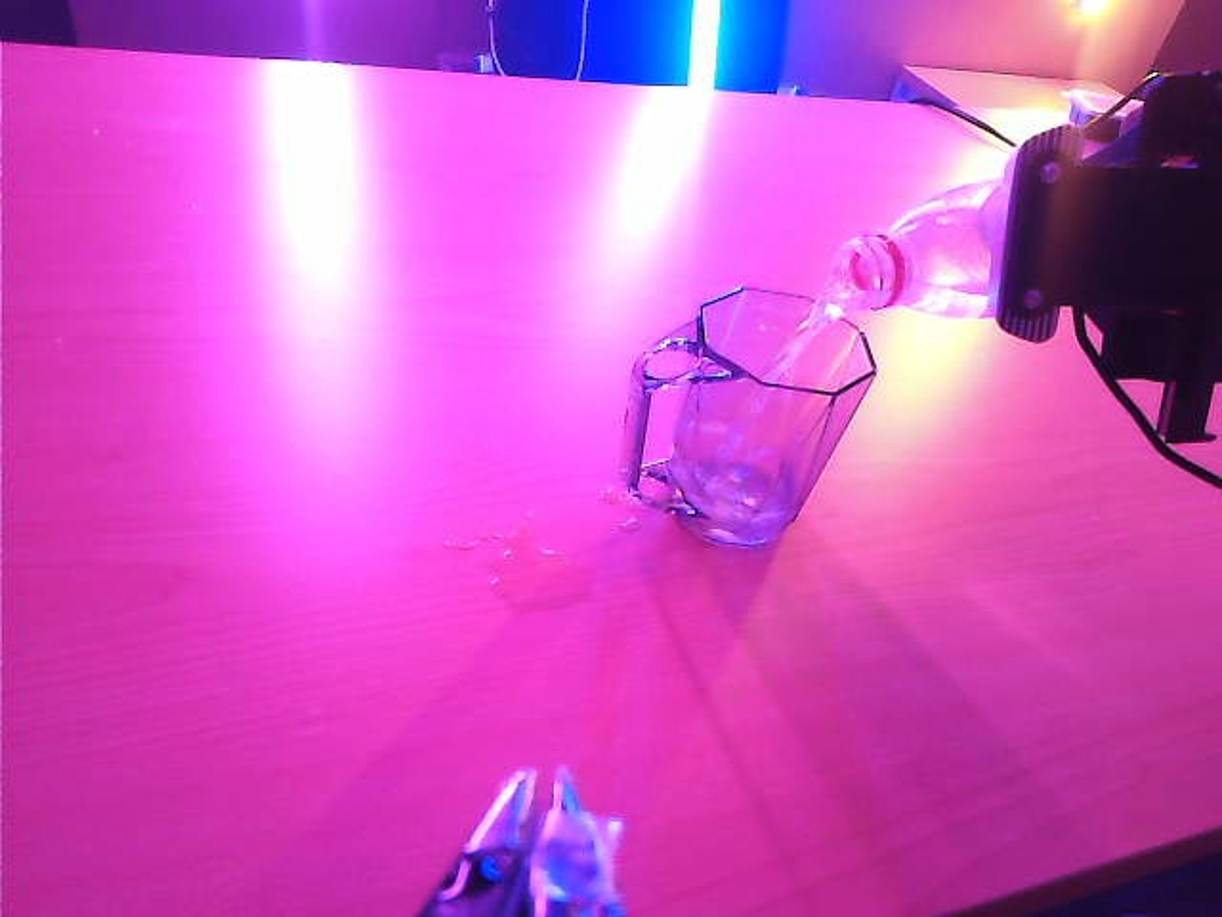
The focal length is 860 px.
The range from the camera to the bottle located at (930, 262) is 15 inches.
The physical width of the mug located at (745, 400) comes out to 4 inches.
